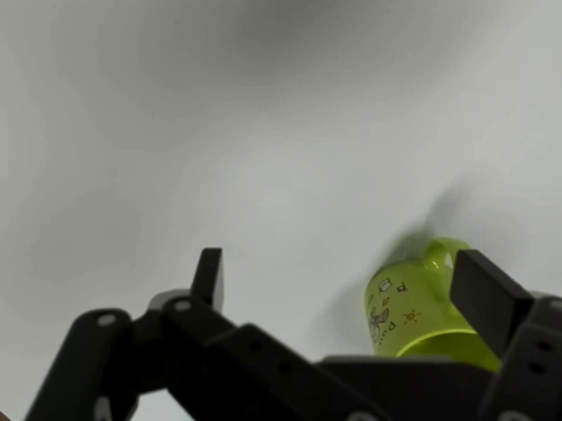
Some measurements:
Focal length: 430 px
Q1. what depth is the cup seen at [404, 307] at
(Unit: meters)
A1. Approx. 0.297 meters.

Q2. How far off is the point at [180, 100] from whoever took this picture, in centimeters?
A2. Approx. 31.4 centimeters.

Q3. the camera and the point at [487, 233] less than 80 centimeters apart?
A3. Yes.

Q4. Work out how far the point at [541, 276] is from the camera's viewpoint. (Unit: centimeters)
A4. Approx. 35.3 centimeters.

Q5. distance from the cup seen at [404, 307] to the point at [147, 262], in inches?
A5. Approx. 8.3 inches.

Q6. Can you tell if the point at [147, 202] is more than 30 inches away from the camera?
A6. No.

